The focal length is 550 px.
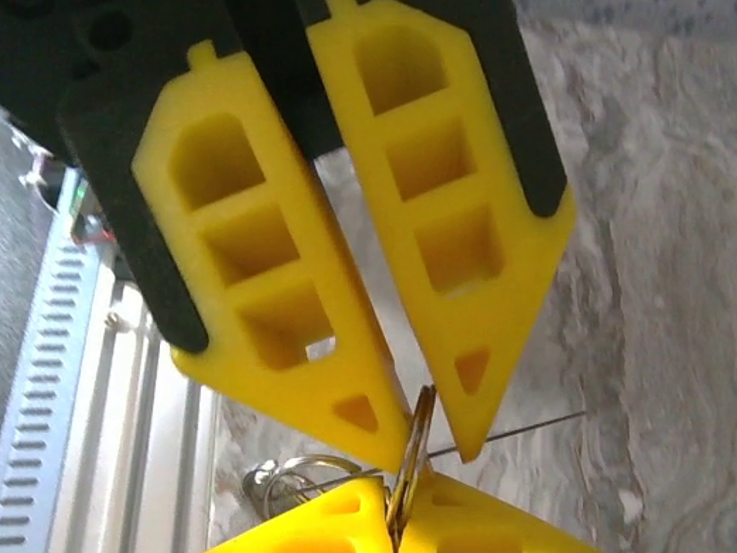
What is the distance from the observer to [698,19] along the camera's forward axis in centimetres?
70.4

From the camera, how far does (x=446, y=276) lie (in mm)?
81

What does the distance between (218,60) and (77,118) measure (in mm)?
19

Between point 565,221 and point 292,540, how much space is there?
0.054 meters

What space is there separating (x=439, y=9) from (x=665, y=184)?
0.551 m

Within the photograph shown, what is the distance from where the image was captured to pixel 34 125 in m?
0.096

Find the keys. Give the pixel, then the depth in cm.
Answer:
(272, 482), 35.2 cm

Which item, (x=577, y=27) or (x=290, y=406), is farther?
(x=577, y=27)

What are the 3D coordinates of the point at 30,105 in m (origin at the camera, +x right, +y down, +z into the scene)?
(-0.055, -0.028, 0.092)

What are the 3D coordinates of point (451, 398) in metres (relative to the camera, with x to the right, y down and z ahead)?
(0.011, 0.016, 0.072)

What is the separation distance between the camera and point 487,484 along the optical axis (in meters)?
0.376

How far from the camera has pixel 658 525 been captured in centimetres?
37.9

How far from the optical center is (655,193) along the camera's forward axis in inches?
20.87

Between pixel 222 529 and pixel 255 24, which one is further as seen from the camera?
pixel 222 529

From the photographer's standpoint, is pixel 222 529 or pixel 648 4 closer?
pixel 222 529

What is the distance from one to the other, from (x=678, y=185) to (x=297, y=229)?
572mm

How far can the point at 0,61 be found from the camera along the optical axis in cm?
8.3

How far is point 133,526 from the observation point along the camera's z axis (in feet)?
1.099
